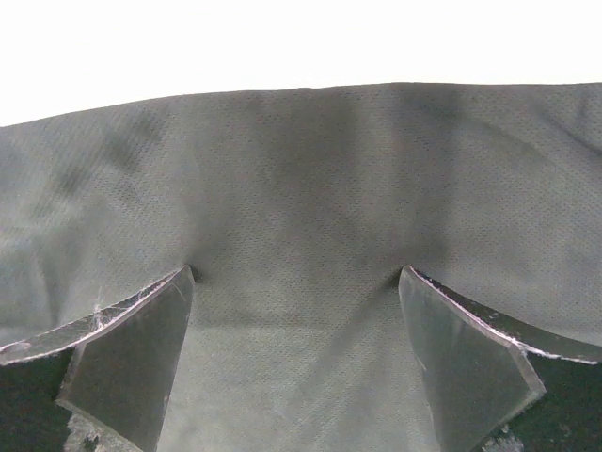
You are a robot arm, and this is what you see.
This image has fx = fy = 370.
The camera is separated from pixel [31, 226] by 15 cm.
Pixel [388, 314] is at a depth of 16 cm.
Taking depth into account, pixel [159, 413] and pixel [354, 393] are 9 cm apart.
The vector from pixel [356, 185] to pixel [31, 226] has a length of 13 cm.
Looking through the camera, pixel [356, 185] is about 14 cm away.
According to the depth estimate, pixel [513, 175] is 14 cm from the camera.
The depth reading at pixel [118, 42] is 13 cm.
